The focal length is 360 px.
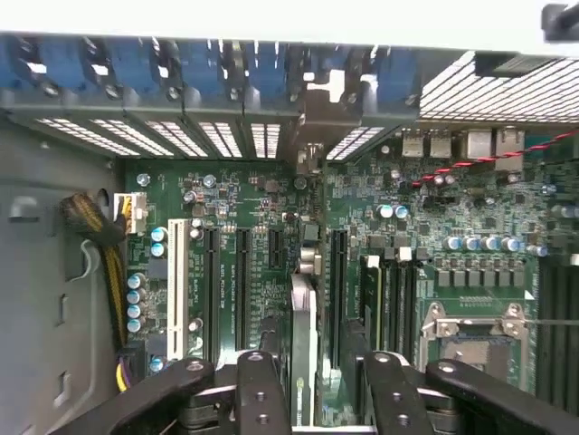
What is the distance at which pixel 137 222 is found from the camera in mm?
211

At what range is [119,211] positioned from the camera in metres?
0.199

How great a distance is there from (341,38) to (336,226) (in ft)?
0.523

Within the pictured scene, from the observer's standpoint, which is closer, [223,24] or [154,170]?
[223,24]

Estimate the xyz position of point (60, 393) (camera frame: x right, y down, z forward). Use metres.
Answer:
(-0.110, 0.083, 0.169)

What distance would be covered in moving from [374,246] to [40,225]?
182 mm

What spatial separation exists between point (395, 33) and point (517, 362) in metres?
0.249

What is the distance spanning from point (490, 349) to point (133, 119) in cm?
25.4

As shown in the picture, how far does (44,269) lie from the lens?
0.156m

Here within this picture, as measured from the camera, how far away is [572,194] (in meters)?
0.243

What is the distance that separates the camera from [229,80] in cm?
11.9

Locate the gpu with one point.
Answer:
(305,340)

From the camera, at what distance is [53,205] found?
6.34 inches

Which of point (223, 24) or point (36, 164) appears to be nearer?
point (223, 24)

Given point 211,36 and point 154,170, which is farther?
point 154,170

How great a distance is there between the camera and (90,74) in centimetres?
11.1

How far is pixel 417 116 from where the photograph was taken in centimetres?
12.7

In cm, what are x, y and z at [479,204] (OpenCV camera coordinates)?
(12.9, -1.2, 23.8)
